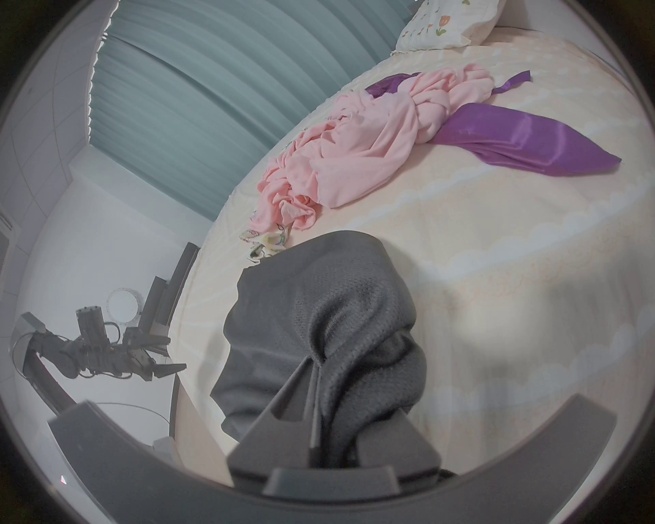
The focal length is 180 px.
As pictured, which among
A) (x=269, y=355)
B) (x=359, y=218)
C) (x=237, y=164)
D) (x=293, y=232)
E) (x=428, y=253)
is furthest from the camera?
(x=237, y=164)

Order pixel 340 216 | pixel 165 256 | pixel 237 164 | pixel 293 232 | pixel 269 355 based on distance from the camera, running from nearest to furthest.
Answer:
pixel 269 355
pixel 340 216
pixel 293 232
pixel 237 164
pixel 165 256

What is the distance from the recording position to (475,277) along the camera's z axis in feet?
0.290

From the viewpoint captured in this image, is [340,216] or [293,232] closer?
[340,216]

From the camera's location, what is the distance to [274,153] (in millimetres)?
855

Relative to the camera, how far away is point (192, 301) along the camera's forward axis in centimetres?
62.3

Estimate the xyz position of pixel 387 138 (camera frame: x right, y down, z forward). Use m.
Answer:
(0.060, -0.124, 0.149)

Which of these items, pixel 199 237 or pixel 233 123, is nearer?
pixel 233 123

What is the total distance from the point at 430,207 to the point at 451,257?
0.049 metres

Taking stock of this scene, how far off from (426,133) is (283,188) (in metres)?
0.200

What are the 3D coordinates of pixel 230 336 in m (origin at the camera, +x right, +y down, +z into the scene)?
(-0.121, 0.094, 0.197)

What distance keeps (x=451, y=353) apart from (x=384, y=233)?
4.17 inches

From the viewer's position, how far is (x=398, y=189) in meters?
0.161

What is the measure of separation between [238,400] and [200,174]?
234.9cm

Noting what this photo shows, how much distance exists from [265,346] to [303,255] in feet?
0.293

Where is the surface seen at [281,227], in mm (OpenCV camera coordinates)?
(-68, -53, 263)

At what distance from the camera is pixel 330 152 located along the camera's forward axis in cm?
19.6

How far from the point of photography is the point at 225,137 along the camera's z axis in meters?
1.306

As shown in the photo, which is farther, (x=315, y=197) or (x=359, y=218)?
(x=315, y=197)

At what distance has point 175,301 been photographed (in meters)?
1.882

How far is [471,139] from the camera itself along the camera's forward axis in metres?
0.111

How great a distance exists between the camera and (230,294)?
336 mm

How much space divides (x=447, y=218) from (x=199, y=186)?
2.554 m
